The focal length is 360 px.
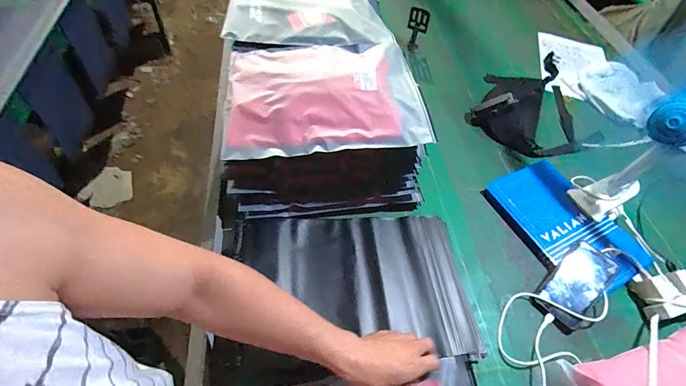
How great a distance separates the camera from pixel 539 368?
57.6cm

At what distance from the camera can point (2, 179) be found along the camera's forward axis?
20.7 cm

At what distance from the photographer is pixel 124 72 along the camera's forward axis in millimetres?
2081

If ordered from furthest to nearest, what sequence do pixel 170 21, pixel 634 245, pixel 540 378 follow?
pixel 170 21 > pixel 634 245 > pixel 540 378

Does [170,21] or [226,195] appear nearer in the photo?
[226,195]

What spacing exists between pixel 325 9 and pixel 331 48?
0.096 m

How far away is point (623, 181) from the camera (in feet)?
2.305

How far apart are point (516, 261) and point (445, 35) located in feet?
2.337

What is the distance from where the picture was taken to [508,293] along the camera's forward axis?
64.4cm

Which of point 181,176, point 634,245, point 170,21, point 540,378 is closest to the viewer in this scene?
point 540,378

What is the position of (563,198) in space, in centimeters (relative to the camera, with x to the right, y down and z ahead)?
(45.9, 1.1, 74.6)

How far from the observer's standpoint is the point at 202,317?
395mm

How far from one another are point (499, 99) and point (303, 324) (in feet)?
2.309

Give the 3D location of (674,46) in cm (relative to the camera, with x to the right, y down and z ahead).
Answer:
(124.6, -55.2, 134.8)

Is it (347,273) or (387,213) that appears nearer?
(347,273)

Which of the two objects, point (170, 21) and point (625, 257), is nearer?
point (625, 257)

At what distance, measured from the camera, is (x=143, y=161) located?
1827 mm

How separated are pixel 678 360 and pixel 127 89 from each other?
2.420 meters

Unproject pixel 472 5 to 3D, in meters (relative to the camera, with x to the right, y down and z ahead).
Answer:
(0.427, -0.618, 1.186)

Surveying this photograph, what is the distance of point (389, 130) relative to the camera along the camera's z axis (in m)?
0.578

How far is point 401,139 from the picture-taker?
566mm

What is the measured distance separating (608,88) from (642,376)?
76.9 cm

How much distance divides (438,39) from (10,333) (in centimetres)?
111.8
